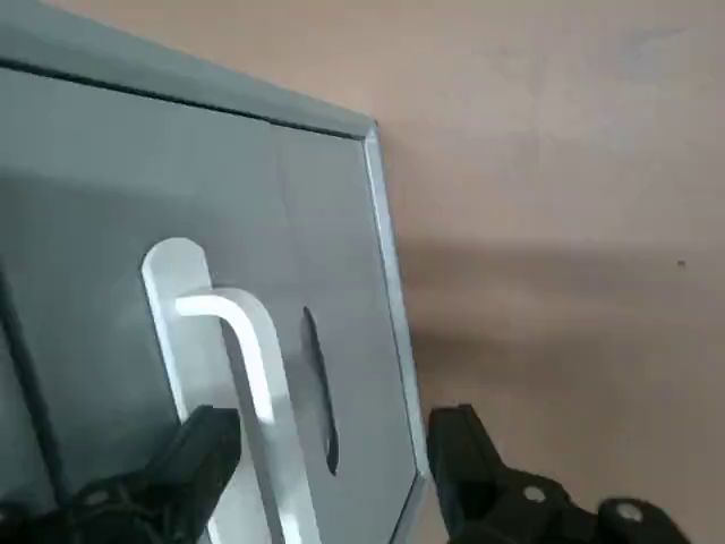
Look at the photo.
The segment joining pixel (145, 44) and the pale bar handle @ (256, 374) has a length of 11.9 cm.
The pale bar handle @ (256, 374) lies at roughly 15.0 cm from the camera.
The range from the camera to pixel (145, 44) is 14.9 cm.
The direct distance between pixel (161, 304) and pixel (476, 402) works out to 32.2 cm.
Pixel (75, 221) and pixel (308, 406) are 15.5 cm apart.
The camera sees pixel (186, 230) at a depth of 16.6 cm.
